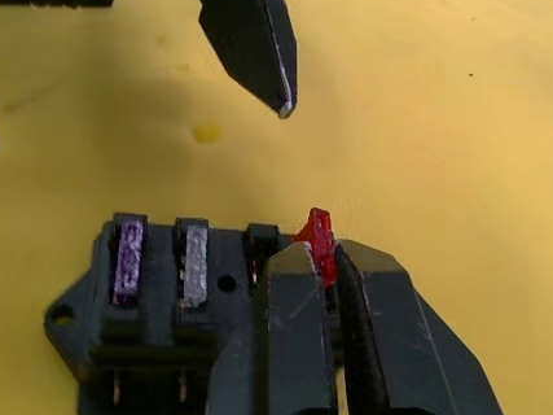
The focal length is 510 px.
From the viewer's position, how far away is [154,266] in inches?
4.91

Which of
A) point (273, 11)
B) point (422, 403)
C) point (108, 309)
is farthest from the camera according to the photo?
point (273, 11)

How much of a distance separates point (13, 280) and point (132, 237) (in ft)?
0.12

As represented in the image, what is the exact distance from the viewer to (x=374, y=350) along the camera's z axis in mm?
66

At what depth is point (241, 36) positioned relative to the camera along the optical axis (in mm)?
153

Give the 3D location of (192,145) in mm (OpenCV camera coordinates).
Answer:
(-29, -21, 177)

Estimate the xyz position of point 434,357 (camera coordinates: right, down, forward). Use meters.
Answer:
(0.020, 0.019, 0.065)

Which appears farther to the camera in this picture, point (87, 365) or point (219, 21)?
point (219, 21)

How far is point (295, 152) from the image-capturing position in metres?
0.19

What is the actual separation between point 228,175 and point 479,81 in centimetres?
15.5

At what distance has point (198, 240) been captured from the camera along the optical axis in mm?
127

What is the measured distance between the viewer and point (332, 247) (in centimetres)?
11.2

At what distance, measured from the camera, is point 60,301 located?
129 mm

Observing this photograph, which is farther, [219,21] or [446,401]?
[219,21]

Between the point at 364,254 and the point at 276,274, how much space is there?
21 millimetres

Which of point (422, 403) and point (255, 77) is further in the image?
point (255, 77)

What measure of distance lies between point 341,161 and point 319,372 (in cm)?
13.8

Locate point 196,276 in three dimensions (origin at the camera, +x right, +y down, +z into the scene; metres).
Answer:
(-0.019, 0.017, 0.122)

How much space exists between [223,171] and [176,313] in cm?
6.8

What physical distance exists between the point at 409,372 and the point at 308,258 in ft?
0.11

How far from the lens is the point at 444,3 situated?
304mm

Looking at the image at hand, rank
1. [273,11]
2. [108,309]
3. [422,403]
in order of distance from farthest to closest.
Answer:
[273,11]
[108,309]
[422,403]

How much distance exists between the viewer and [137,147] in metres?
0.17
